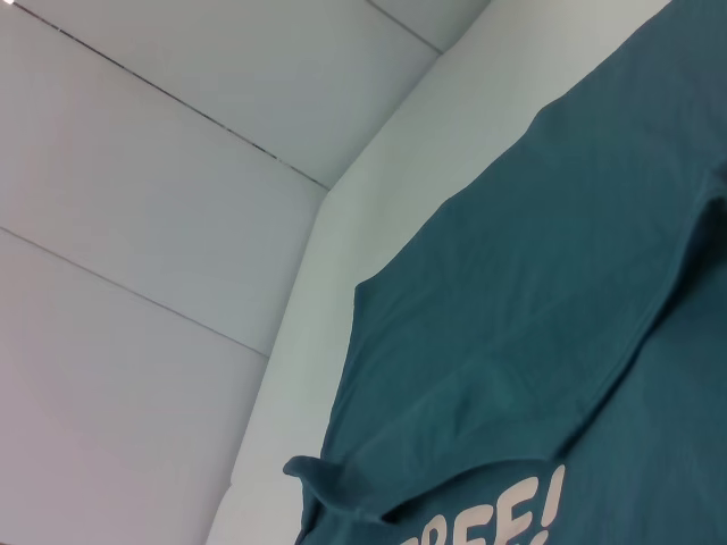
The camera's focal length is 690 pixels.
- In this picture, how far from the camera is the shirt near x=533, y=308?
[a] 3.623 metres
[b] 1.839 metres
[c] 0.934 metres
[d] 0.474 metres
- d
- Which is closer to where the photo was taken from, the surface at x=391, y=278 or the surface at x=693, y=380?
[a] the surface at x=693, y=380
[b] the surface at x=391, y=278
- a
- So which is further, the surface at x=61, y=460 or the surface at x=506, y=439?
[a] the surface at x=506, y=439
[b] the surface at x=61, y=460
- b
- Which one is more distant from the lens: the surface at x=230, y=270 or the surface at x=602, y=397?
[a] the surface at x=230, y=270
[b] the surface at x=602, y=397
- a
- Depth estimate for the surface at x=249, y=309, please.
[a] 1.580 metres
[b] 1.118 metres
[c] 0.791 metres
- b
